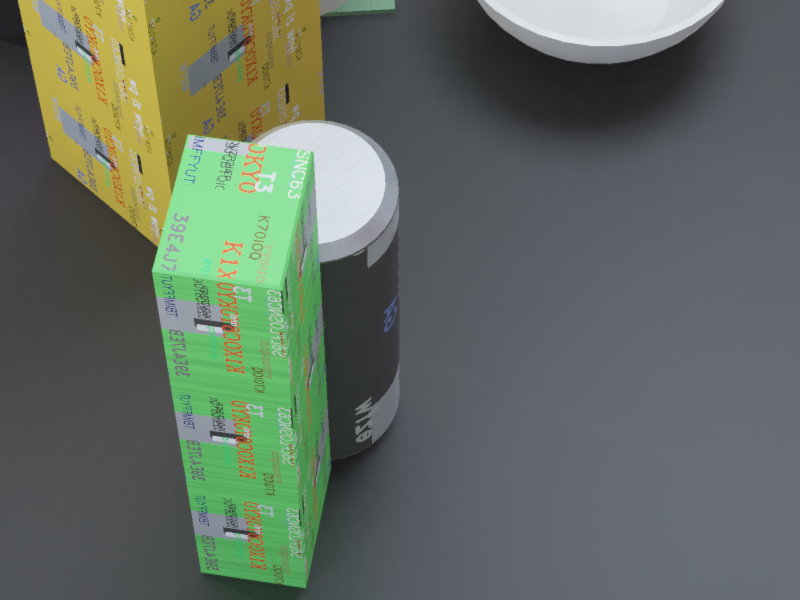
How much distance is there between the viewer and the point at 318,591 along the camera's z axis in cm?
82.3

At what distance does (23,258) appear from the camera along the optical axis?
89.3 cm

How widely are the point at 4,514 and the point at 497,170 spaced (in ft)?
0.73

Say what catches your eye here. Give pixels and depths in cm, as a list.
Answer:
- box (247, 354): 69.5 cm

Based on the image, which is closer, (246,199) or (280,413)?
(246,199)

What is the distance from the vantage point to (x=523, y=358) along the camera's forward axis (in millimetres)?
871

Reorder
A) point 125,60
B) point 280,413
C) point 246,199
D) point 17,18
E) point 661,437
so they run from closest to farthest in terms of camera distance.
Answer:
point 246,199, point 280,413, point 125,60, point 661,437, point 17,18

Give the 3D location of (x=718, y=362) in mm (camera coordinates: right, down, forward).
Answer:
(113, 22, 869)

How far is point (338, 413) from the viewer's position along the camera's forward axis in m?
0.82

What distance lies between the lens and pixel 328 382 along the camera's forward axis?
2.621 feet

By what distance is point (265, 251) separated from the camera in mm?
668

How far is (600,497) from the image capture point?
2.760 ft

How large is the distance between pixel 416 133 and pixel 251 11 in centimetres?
12.5

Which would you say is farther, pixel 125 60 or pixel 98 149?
pixel 98 149

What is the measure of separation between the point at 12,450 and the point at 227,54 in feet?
0.52

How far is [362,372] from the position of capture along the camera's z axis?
802mm

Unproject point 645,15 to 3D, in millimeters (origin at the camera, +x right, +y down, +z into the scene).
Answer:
(95, -110, 947)

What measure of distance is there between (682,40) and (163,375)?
243 millimetres
